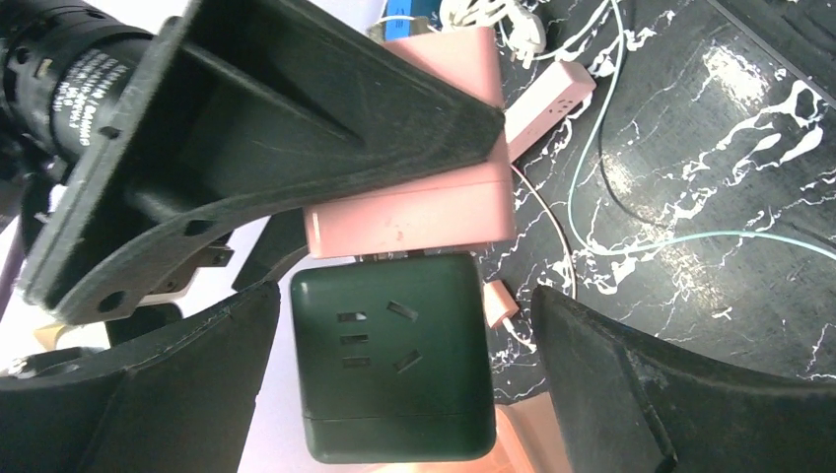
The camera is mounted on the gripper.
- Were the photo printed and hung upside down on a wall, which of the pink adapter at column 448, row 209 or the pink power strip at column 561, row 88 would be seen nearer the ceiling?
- The pink adapter.
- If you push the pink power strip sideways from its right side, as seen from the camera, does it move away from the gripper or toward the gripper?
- Toward the gripper.
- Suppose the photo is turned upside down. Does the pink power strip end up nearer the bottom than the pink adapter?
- Yes.
